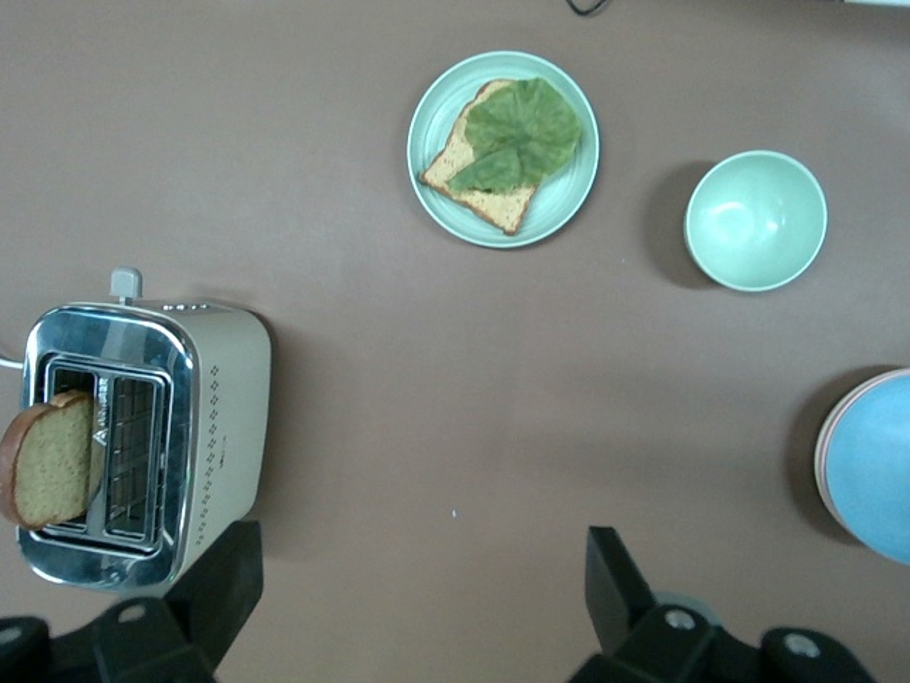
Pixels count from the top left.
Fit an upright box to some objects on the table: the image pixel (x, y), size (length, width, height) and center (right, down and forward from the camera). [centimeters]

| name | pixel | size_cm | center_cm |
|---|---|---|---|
| mint green bowl | [757, 221] | [13.3, 13.0, 4.3] | [30.4, -12.1, 56.3] |
| mint green plate | [563, 194] | [19.8, 19.8, 1.6] | [5.0, -20.2, 58.6] |

